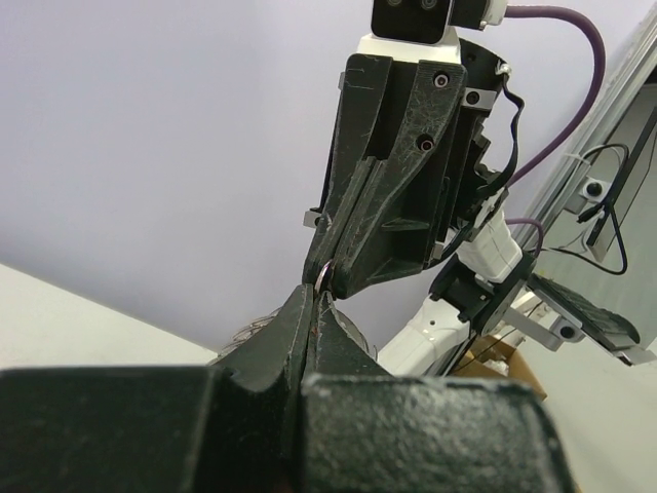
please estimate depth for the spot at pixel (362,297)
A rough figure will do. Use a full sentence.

The spot at pixel (362,297) has a depth from the camera of 0.78 m.

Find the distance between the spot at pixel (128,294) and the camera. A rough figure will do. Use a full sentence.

From where the picture was taken, the spot at pixel (128,294) is about 0.74 m away.

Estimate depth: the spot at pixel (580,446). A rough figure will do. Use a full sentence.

The spot at pixel (580,446) lies at roughly 2.15 m from the camera.

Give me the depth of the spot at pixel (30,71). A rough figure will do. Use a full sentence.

Measured from the camera, the spot at pixel (30,71) is 0.62 m away.

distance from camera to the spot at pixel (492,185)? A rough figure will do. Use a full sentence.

Measured from the camera, the spot at pixel (492,185) is 0.28 m away.

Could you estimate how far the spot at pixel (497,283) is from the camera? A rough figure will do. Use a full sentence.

The depth at the spot at pixel (497,283) is 0.49 m.

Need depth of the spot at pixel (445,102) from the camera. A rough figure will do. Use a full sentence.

Relative to the camera, the spot at pixel (445,102) sits at a depth of 0.18 m.

